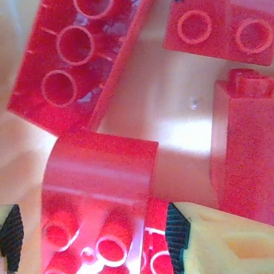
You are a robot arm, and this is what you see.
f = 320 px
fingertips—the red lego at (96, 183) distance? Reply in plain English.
The straight-line distance between the gripper tips and the red lego at (96, 183) is 1.1 cm.
